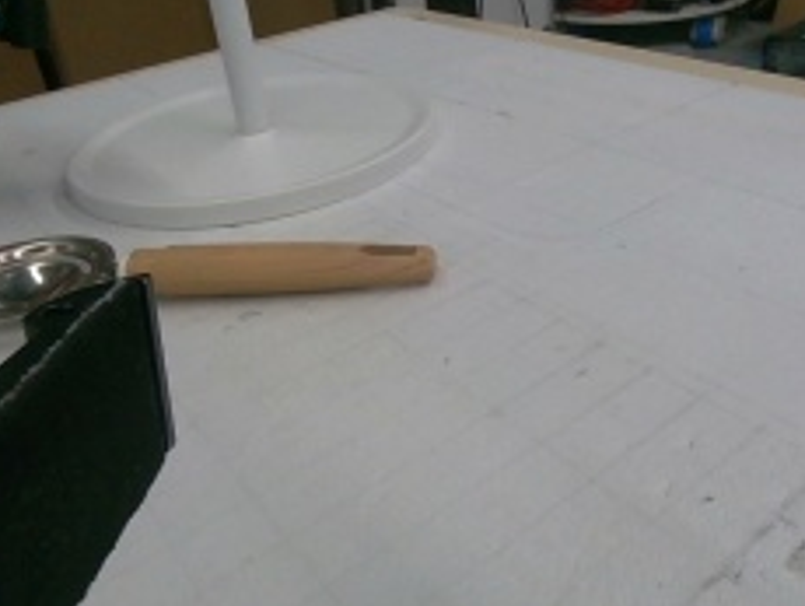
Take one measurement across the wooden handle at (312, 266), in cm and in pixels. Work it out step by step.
Actual size: about 10.8 cm
Edge pixels: (152, 273), (432, 261)
Apparent size = sqrt((432 - 152)^2 + (273 - 261)^2) = 280 px
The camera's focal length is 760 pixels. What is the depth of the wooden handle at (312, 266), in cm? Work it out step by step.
Depth = focal length * actual size / apparent size = 760 * 10.8 / 280 = 29.3 cm
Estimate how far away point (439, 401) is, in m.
0.233
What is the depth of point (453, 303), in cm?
28.1
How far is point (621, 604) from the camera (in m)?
0.166
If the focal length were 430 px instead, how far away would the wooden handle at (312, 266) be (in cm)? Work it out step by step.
Depth = focal length * actual size / apparent size = 430 * 10.8 / 280 = 16.6 cm
